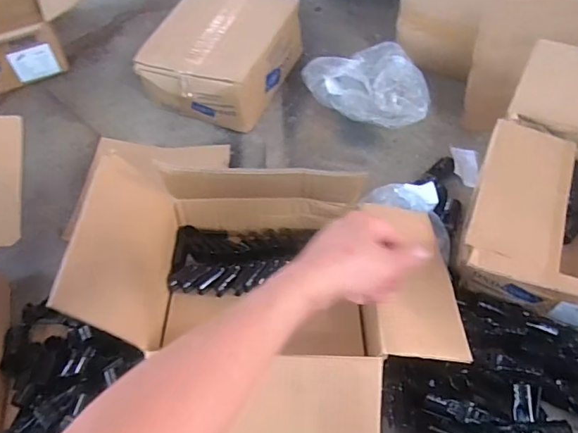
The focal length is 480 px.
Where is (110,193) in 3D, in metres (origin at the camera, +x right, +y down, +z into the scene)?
(-0.249, -0.031, 0.664)

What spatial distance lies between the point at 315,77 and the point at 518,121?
0.440 metres

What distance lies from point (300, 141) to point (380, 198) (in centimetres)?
29.5

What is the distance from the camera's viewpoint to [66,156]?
3.586ft

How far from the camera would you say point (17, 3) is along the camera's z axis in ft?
5.055

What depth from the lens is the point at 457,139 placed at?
107.4 cm

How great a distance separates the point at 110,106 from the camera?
1205 millimetres

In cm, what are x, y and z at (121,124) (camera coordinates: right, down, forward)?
(-40.9, -22.4, 116.5)

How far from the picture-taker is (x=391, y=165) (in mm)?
1051

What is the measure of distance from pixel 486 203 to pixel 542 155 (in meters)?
0.167

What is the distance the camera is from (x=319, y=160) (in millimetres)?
1071

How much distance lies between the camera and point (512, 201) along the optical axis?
80.3 centimetres

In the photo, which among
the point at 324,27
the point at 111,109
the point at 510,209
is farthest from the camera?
the point at 324,27

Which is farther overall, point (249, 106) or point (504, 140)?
point (249, 106)

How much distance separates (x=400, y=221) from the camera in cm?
77.2

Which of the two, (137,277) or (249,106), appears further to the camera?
(249,106)

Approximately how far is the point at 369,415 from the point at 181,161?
60.0 cm

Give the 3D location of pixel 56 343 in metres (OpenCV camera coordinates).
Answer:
(-0.384, 0.211, 0.772)

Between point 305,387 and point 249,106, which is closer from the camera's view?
point 305,387

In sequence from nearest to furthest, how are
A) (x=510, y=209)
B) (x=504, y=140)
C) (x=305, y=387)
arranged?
(x=305, y=387) < (x=510, y=209) < (x=504, y=140)

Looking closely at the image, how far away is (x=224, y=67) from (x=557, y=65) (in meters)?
0.645

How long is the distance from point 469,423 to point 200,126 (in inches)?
32.38

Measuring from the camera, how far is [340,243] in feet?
1.366
